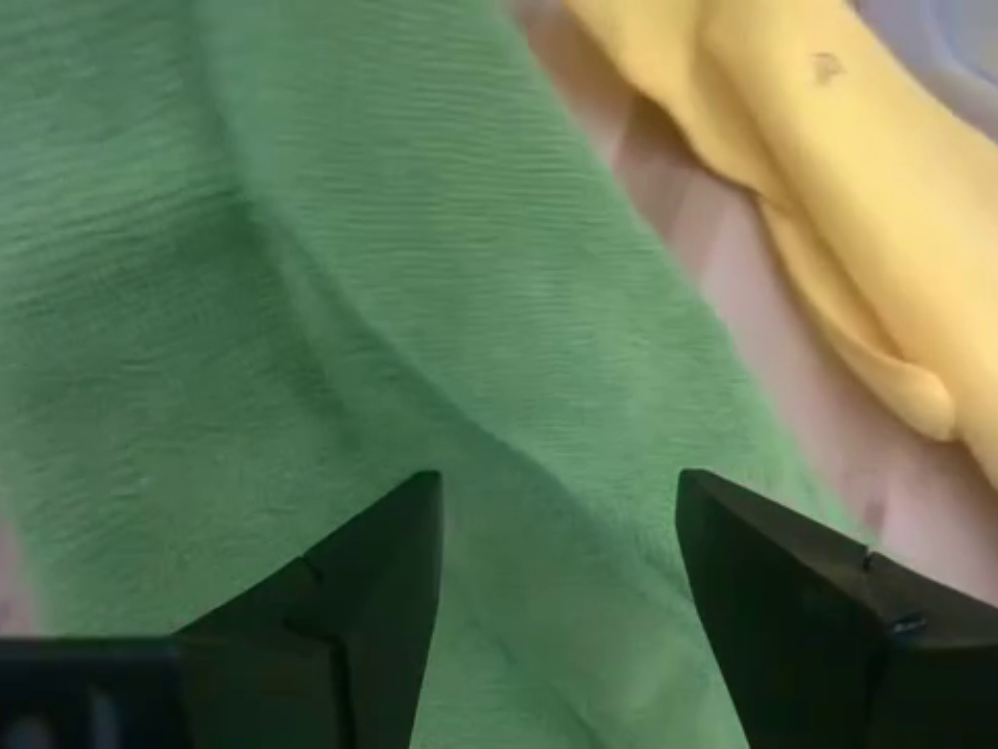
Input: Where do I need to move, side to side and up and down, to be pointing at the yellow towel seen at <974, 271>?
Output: 15.2 centimetres to the right; 0.9 centimetres up.
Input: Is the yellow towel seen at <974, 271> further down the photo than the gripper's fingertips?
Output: No.
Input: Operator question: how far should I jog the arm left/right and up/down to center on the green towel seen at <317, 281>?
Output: 4.7 centimetres to the left; 2.6 centimetres up.
